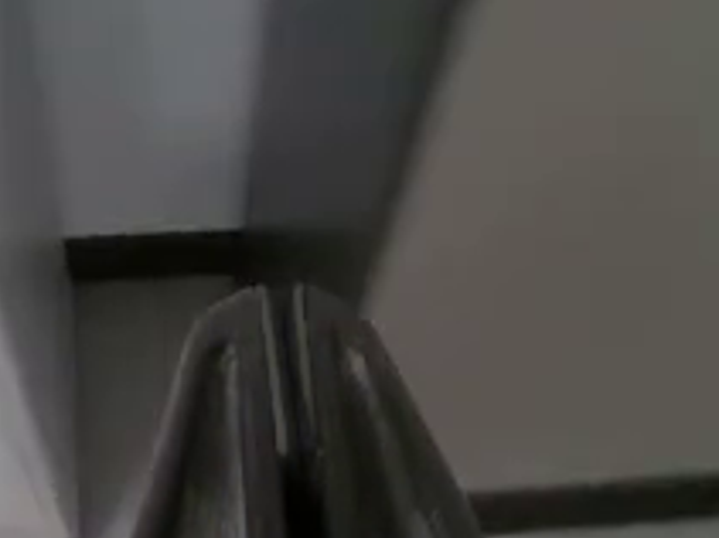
sensor-to-surface at (103, 32) distance	884 millimeters
spatial distance the surface at (478, 69) to the surface at (223, 223)	697 millimeters
more remote of the surface at (478, 69) and the surface at (90, 103)	the surface at (90, 103)
